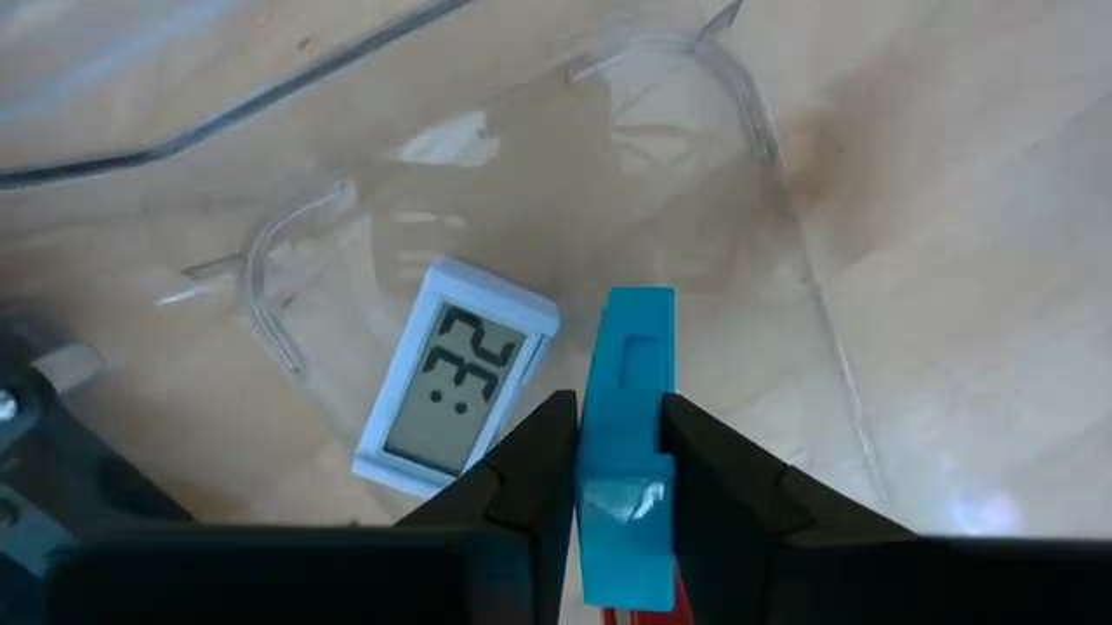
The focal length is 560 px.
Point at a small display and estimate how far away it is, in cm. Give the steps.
Pixel: (469, 355)
Opposite edges: (414, 374), (490, 408)
Apparent span = sqrt((490 - 414)^2 + (408 - 374)^2) = 83 px
Physical span: about 2.2 cm
Depth = focal length * physical span / apparent span = 560 * 2.2 / 83 = 14.8 cm
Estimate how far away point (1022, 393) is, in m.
0.173
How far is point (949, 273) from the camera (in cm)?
15.9
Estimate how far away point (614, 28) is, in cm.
13.5
